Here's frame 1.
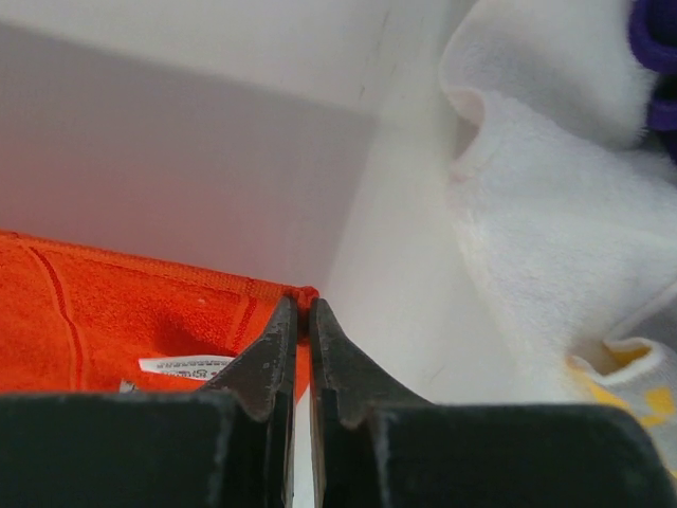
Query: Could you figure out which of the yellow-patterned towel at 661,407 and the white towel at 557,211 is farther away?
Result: the yellow-patterned towel
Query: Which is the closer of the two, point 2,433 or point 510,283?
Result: point 2,433
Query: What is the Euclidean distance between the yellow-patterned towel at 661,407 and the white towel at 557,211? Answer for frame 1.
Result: 4.7 inches
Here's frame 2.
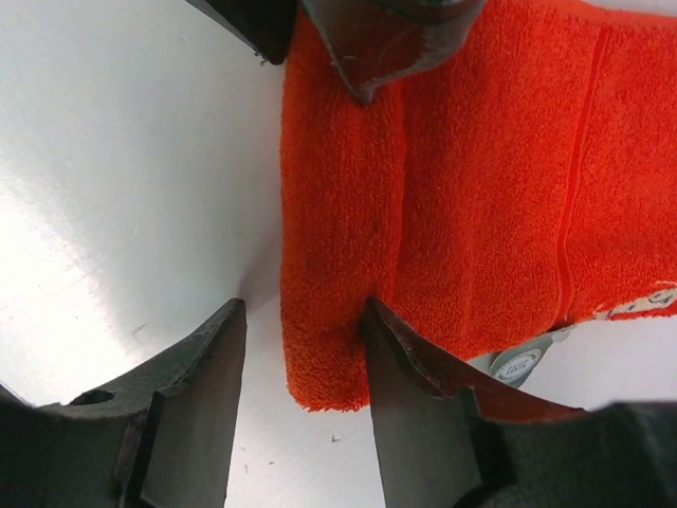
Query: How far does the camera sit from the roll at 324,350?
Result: 5.6 inches
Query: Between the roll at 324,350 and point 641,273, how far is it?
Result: 5.4 inches
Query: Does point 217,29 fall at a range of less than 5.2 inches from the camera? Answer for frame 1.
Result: no
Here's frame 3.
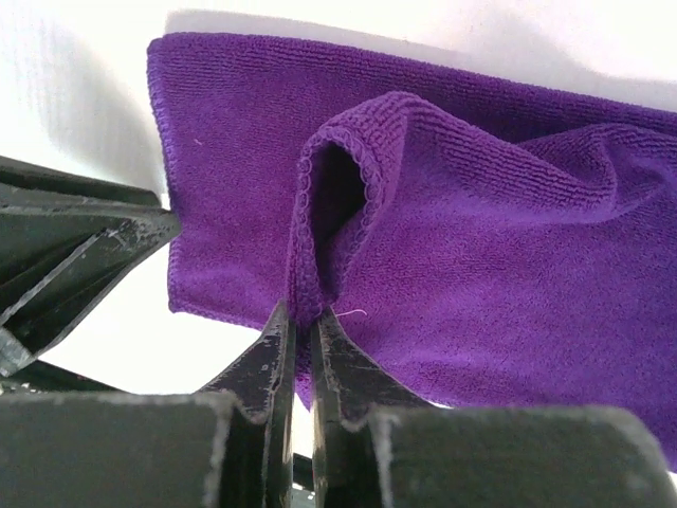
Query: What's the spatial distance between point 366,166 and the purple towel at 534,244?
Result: 4.4 inches
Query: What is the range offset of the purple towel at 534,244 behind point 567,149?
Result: 1.2 inches
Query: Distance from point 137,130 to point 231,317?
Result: 4.1 inches
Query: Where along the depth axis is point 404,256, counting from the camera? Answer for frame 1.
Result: 9.0 inches
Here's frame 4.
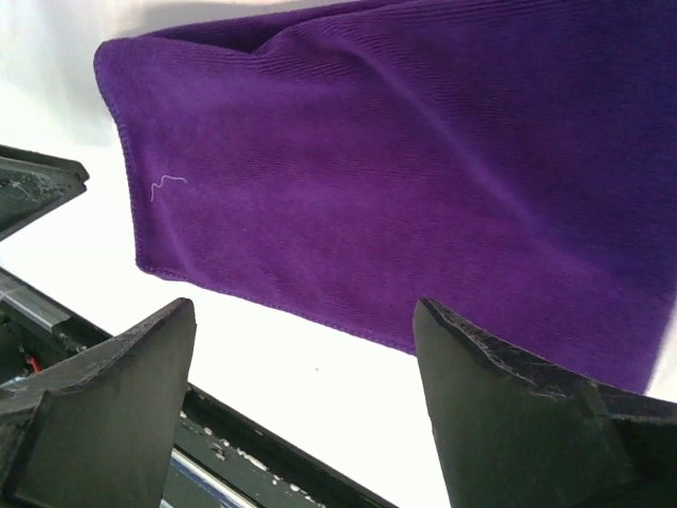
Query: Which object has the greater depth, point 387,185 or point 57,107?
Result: point 57,107
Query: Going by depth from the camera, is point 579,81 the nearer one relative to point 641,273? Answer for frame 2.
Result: yes
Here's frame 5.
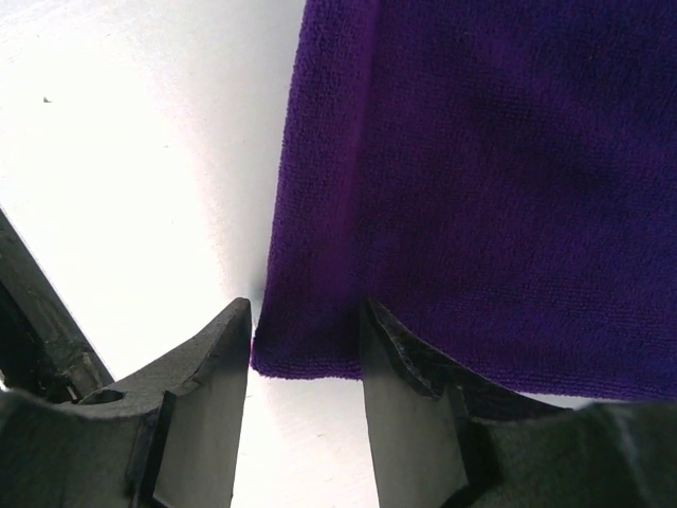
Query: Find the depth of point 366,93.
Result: 5.2 inches
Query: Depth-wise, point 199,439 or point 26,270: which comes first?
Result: point 199,439
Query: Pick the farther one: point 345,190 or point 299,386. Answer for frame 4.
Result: point 299,386
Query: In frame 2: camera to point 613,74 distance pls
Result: 6.7 inches
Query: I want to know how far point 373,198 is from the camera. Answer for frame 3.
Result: 4.9 inches
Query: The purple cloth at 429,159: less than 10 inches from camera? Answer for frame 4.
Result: yes
